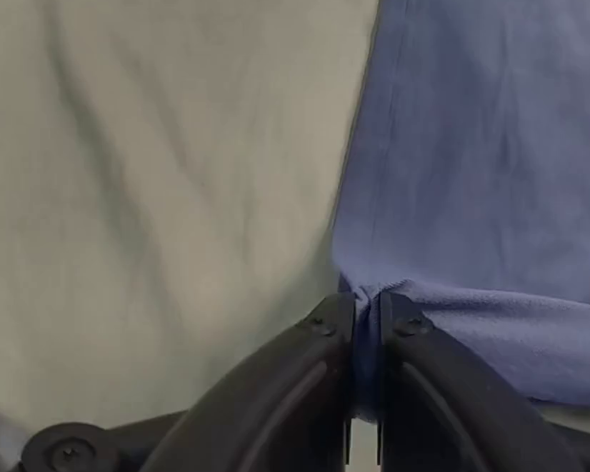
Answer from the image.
the surface at x=51, y=268 distance from the surface at x=424, y=46: 26 cm
the surface at x=573, y=330 depth estimate: 15 cm
depth to the surface at x=133, y=187: 21 cm
the surface at x=133, y=187 to the surface at x=358, y=113 straight line: 13 cm
camera depth of the surface at x=201, y=305: 19 cm
